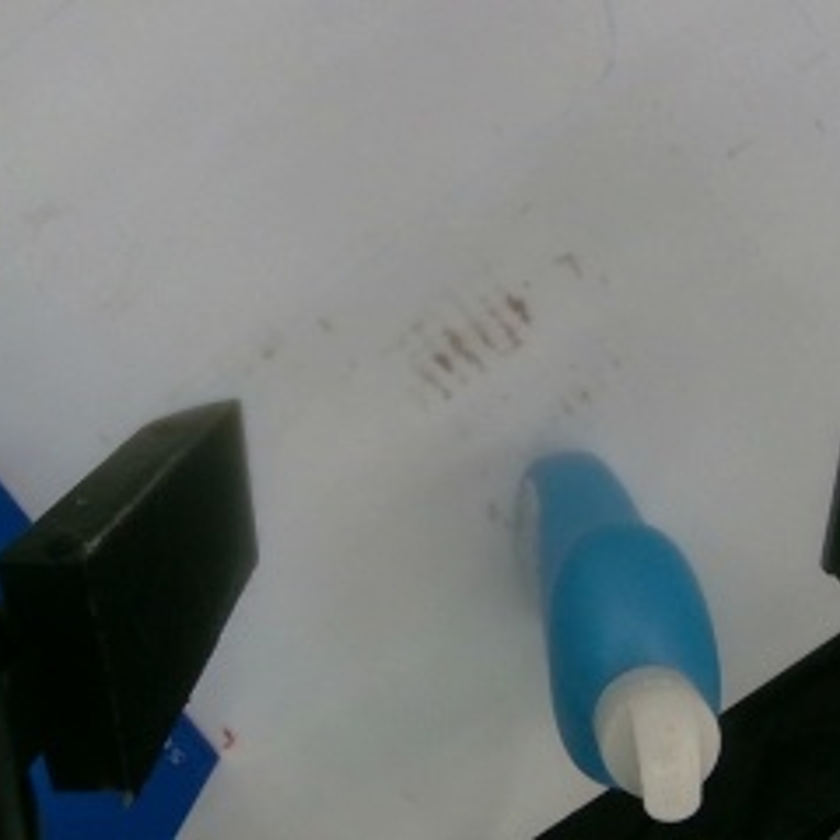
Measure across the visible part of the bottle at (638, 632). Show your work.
Physical size ≈ 4.9 cm
Edges: (552, 652), (709, 617)
Apparent size = √((709 − 552)² + (652 − 617)²) = 161 px
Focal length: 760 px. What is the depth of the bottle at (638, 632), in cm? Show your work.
Depth = focal length × physical size ÷ apparent size = 760 × 4.9 ÷ 161 = 23.1 cm
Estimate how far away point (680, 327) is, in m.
0.376
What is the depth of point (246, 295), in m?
0.372
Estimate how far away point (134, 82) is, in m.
0.358
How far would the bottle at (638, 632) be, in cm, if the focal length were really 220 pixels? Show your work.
Depth = focal length × physical size ÷ apparent size = 220 × 4.9 ÷ 161 = 6.7 cm
